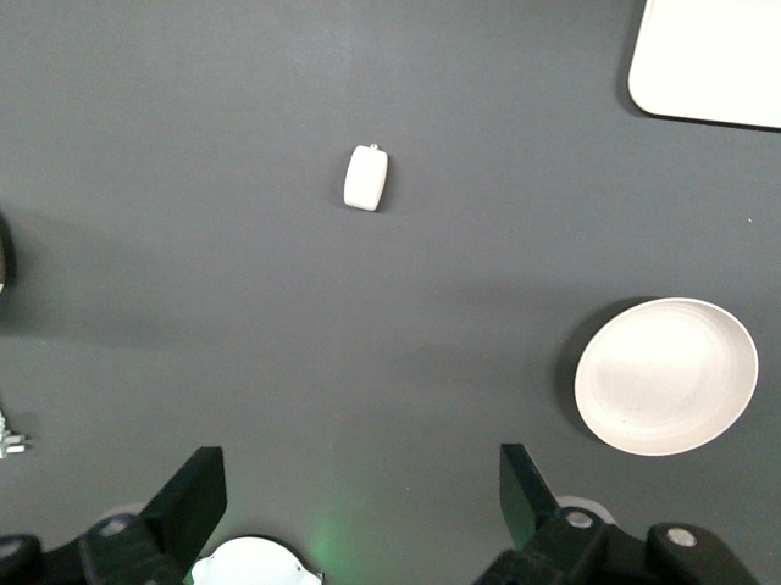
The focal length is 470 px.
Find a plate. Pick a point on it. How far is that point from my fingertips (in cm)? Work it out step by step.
Where the fingertips would meet: at (364, 476), depth ~ 16.4 cm
Plate: at (665, 378), depth ~ 55.0 cm
Forward = object depth - fingertip depth = 55.0 - 16.4 = 38.6 cm
Right of the fingertips ~ 32.8 cm
Down from the fingertips ~ 3.2 cm
Total distance = sqrt(forward**2 + right**2 + down**2) = sqrt(38.6**2 + 32.8**2 + 3.2**2) = 50.8 cm
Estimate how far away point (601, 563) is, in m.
0.096
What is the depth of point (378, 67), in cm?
47.7
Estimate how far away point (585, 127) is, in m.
0.479
